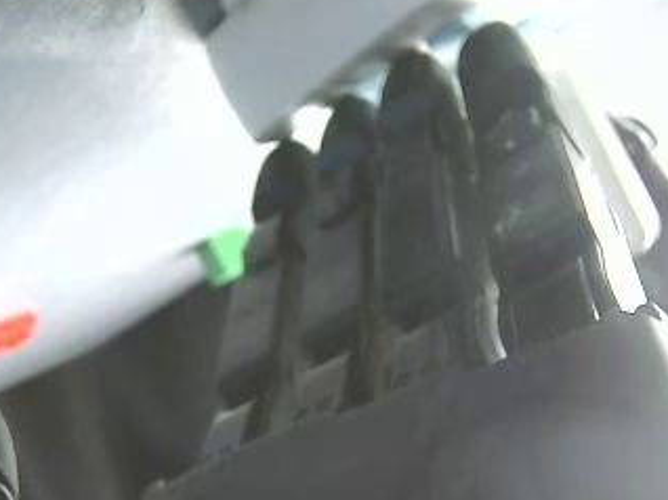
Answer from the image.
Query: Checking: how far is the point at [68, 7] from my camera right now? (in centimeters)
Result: 14.3 cm
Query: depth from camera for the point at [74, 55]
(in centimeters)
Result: 16.3 cm
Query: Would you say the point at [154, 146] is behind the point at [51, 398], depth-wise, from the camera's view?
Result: No
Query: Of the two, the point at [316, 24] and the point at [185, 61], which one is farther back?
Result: The point at [185, 61]
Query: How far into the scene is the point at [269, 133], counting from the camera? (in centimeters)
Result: 18.1 cm
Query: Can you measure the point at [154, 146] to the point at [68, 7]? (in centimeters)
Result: 11.1 cm
